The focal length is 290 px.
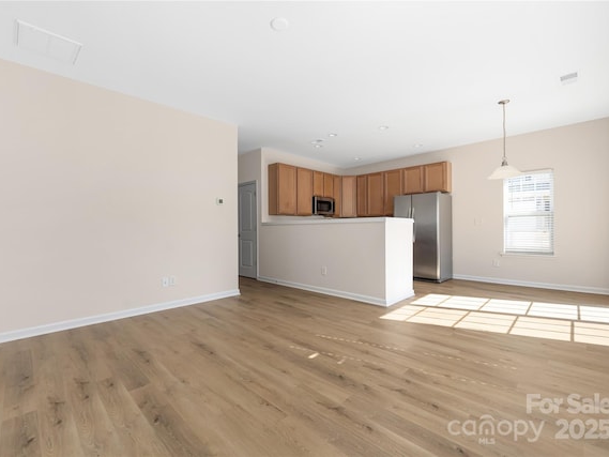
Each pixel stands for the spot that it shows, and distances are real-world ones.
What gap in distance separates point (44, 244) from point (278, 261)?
3.34 meters

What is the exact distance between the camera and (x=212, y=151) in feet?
13.7

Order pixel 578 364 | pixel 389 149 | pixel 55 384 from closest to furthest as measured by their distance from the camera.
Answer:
pixel 55 384 → pixel 578 364 → pixel 389 149

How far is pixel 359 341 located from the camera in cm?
264

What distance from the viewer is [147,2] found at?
198 cm

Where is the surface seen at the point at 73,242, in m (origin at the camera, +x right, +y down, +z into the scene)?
(-2.44, 0.15, 2.94)

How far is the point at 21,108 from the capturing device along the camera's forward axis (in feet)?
8.77

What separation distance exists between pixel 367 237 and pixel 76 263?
3452mm

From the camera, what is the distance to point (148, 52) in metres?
2.56

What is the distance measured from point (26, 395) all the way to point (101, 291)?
1498 millimetres

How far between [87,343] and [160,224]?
154 cm

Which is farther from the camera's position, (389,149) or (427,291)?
(389,149)

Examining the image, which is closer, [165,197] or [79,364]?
[79,364]

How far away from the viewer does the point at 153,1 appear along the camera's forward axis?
1976 mm

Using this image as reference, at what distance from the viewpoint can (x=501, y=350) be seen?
2.46 meters

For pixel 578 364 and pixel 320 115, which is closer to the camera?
pixel 578 364

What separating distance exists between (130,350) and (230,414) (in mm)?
1345

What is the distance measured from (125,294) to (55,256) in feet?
2.67

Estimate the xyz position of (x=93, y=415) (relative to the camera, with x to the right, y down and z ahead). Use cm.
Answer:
(-118, 105, 157)

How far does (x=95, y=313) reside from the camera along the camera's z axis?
3.08m

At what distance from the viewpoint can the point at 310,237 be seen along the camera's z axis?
15.6 ft

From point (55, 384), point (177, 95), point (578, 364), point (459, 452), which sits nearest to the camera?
point (459, 452)

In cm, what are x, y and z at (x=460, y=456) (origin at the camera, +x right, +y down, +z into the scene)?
(70, 103, 132)
